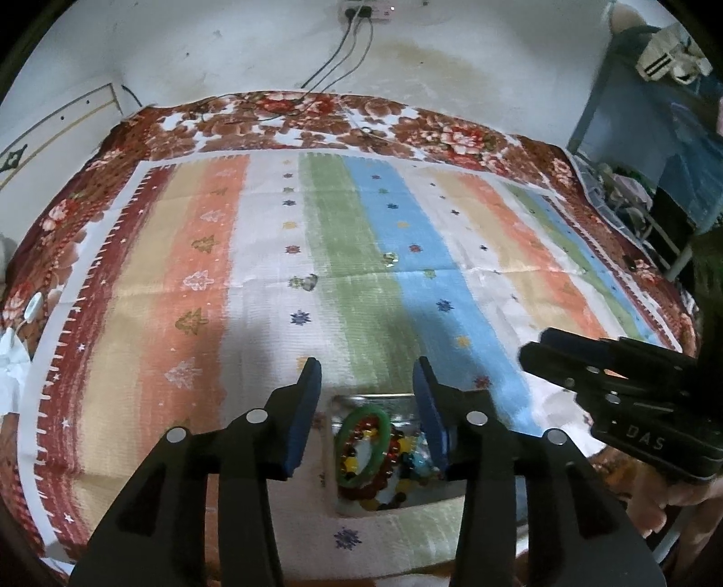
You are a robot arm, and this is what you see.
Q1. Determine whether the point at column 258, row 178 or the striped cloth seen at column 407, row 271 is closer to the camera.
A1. the striped cloth seen at column 407, row 271

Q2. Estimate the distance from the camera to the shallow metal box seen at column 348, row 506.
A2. approx. 18.7 centimeters

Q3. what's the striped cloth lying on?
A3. The striped cloth is lying on a floral-patterned blanket.

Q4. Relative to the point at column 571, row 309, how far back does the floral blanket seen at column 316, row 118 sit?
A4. approx. 32.5 centimeters

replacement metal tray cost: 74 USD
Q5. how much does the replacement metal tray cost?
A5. The replacement metal tray costs 74 USD.

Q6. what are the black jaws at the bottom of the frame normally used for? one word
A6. Gripping

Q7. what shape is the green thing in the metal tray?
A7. a round ring

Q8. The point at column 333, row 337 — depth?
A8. approx. 30.6 centimeters

